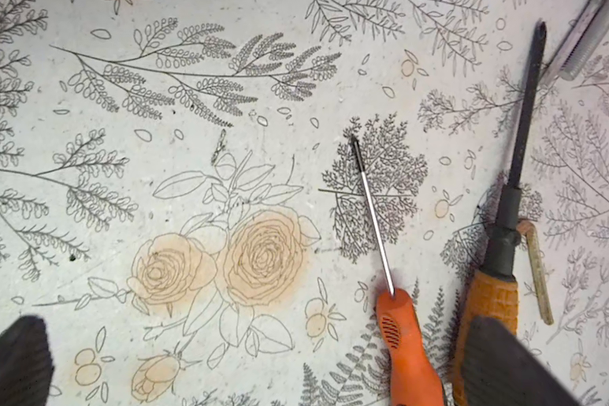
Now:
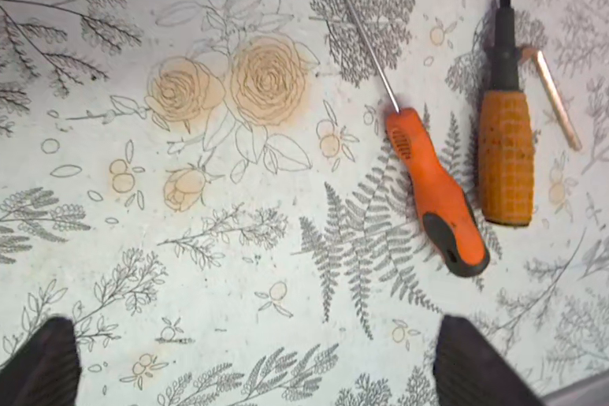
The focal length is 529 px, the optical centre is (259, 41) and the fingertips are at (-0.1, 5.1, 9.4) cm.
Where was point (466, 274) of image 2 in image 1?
out of view
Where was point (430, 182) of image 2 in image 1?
[412, 375]
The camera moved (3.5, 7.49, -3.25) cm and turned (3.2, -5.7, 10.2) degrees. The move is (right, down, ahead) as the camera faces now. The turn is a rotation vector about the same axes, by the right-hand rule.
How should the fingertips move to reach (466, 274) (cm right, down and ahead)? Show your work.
In image 1: out of view, so can't triangulate
Depth by eye ~ 26.0 cm
Right of the camera ~ 10.3 cm
Down from the camera ~ 10.7 cm
Offset = (right, down, depth) - fingertips = (10.3, 10.7, 26.0) - (-0.1, 5.1, 9.4) = (10.4, 5.6, 16.6) cm
Is that point where the fingertips would close? no
